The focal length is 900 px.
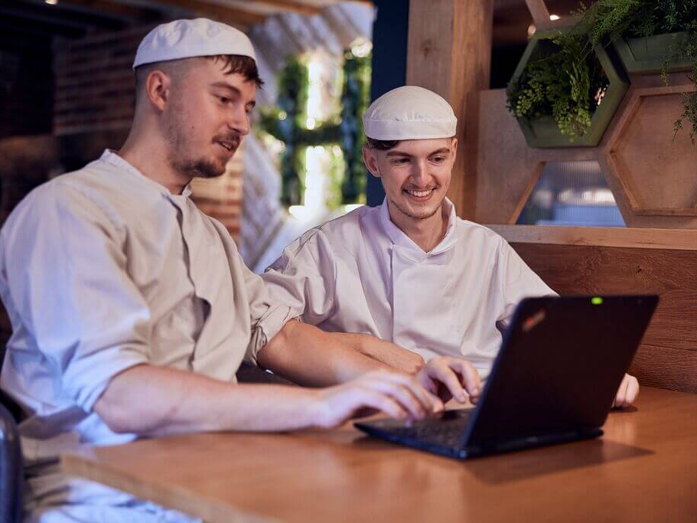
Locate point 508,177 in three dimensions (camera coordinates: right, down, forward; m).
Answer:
(0.46, -0.24, 2.59)

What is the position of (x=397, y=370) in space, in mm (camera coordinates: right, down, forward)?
(102, 227, 1874)

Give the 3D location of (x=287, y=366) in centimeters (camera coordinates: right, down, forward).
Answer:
(-12, 21, 182)

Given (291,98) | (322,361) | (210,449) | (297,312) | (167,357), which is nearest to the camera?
(210,449)

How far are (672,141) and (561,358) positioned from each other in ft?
4.01

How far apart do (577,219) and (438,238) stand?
1.57 feet

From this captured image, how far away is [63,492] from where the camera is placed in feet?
4.53

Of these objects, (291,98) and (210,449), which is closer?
(210,449)

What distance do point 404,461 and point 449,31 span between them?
171cm

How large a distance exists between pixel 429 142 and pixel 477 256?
0.32m

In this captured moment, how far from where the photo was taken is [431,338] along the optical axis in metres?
2.23

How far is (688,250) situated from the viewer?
2.14 m

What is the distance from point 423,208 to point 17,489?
126 centimetres

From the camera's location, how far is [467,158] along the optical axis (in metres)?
2.67

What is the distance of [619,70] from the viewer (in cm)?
231

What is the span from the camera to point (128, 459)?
112 cm

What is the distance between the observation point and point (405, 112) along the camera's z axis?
86.7 inches

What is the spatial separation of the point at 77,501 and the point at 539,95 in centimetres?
158

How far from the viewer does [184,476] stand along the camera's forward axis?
1058 mm

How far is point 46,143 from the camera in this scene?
21.0 feet

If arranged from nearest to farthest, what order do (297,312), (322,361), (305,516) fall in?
(305,516) → (322,361) → (297,312)

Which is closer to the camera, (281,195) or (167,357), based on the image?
(167,357)

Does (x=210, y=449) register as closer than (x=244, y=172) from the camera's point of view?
Yes
